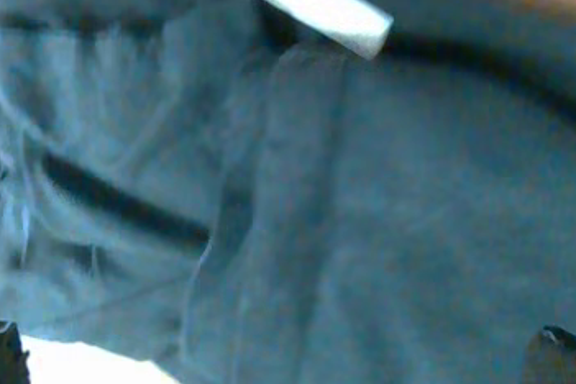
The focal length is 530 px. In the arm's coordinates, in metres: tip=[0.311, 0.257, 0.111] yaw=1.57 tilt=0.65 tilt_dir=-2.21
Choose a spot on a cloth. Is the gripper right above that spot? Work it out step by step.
Cloth: pixel (302, 220)
Going straight down, the gripper lands at: (430, 243)
Error right in the picture ≈ -0.046 m
Error up in the picture ≈ 0.004 m
Picture right, in the arm's axes = (cos(yaw), sin(yaw)) = (cos(1.57), sin(1.57)) = (0.001, 1.000)
Picture up, in the arm's axes = (-sin(yaw), cos(yaw)) = (-1.000, 0.001)
Move = error right * picture right + error up * picture up = -0.046 * (0.001, 1.000) + 0.004 * (-1.000, 0.001) = (-0.004, -0.046) m
Goal = tip + move = (0.311, 0.257) + (-0.004, -0.046) = (0.307, 0.211) m
Distance to move = sqrt((-0.004)^2 + (-0.046)^2) = 0.046 m
Lined up (within 0.02 m)? 0.046 >= 0.02, so no
